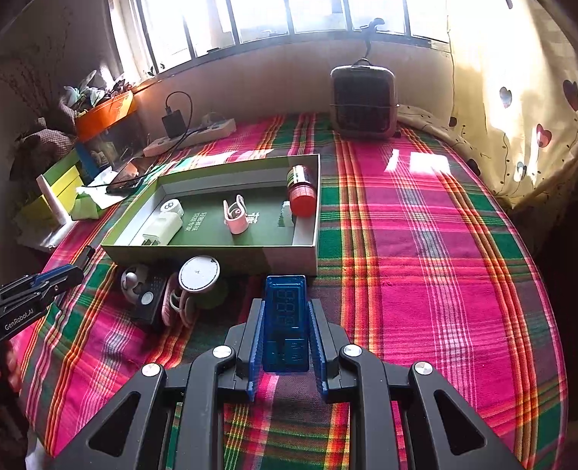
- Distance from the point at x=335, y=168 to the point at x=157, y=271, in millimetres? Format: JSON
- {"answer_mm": 254}
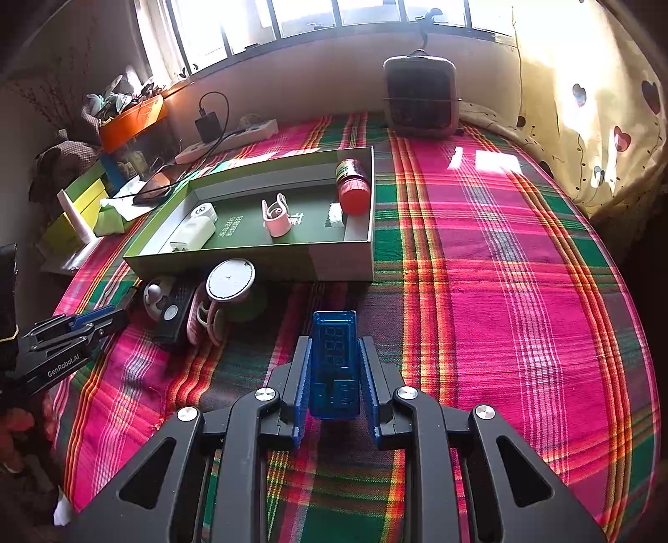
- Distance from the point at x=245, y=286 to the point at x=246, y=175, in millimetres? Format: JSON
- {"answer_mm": 189}
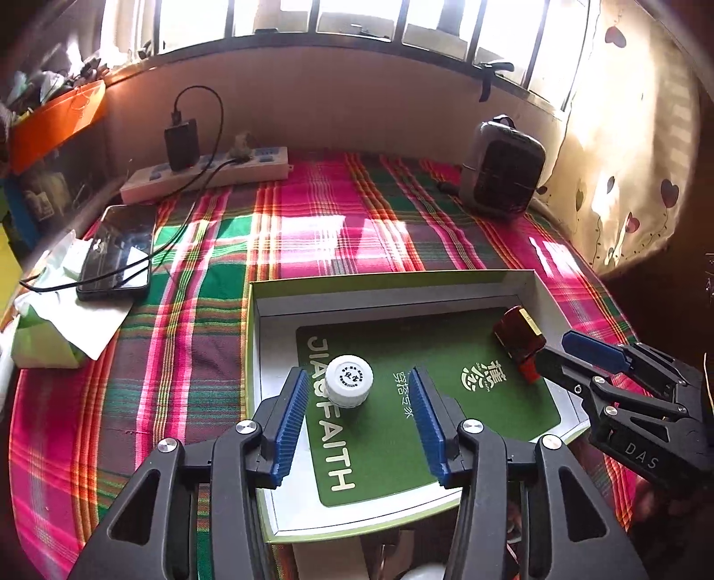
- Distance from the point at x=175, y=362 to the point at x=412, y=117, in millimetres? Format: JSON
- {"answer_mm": 502}
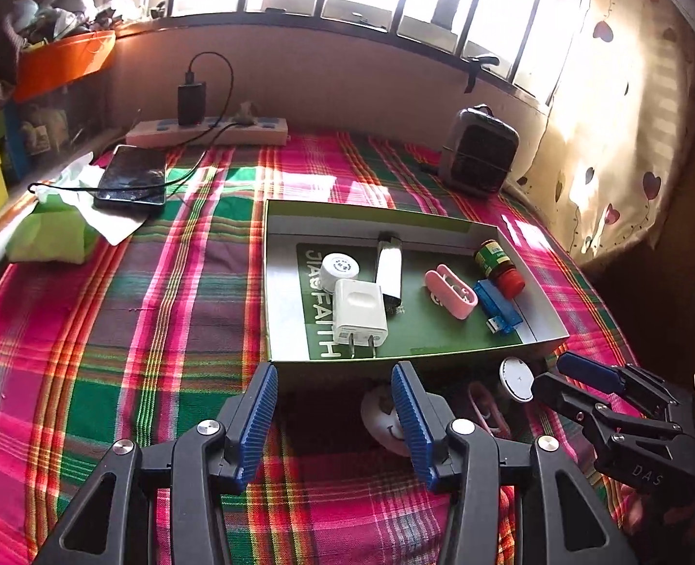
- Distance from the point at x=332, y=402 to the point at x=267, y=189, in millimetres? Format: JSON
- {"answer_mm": 233}
